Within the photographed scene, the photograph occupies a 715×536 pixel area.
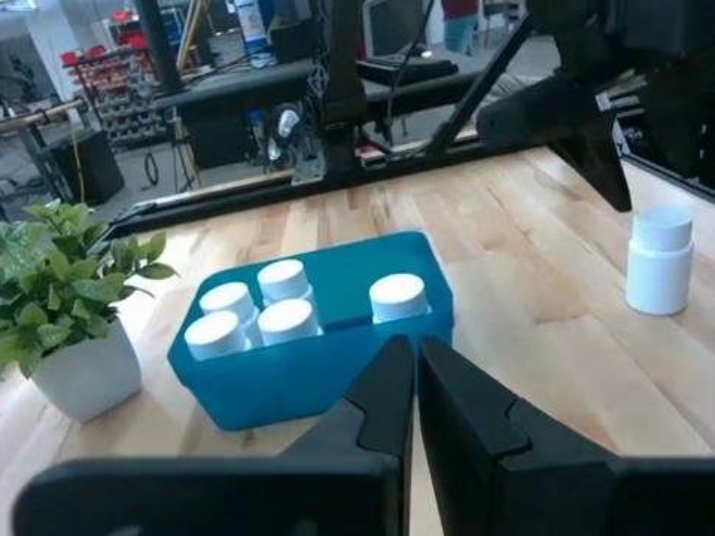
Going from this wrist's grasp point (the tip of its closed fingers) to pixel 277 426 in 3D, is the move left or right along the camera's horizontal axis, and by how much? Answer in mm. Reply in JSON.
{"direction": "left", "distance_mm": 68}

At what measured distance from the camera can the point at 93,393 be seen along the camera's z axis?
37.0 cm

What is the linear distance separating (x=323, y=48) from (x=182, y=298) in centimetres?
35.7

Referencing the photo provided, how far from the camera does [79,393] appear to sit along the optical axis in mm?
362

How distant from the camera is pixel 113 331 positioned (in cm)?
36.4

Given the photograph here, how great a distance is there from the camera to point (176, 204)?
2.730 feet

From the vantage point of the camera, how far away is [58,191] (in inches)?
137.74

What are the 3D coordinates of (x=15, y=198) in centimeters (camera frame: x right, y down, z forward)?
(-244.5, -49.5, 348.9)

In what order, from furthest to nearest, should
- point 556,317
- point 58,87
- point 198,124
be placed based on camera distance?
point 58,87 → point 198,124 → point 556,317

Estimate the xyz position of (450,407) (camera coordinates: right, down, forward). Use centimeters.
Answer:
(1.4, 2.2, 7.4)

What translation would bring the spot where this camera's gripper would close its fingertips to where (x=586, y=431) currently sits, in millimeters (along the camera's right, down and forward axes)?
(119, 74, 163)

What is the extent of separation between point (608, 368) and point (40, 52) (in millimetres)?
4252

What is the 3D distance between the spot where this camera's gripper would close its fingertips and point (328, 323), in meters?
0.335

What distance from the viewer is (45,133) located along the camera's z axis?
353.1 cm

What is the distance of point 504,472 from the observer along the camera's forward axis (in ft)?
0.179

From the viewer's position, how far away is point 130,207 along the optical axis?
872 mm

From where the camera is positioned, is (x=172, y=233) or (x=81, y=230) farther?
(x=172, y=233)

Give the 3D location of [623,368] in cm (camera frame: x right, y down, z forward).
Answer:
(17.4, 6.6, 30.8)

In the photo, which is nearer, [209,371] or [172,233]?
[209,371]

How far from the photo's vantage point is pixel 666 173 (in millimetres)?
582

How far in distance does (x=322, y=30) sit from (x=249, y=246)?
289 mm

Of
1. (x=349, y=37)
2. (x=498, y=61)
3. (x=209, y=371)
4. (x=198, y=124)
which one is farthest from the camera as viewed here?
(x=198, y=124)

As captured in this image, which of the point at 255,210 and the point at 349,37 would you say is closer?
the point at 349,37

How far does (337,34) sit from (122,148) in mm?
3734

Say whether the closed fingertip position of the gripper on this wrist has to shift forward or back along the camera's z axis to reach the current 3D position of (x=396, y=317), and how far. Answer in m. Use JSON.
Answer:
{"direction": "forward", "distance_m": 0.196}

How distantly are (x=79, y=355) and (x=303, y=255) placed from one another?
0.183 meters

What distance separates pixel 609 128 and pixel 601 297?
0.141 m
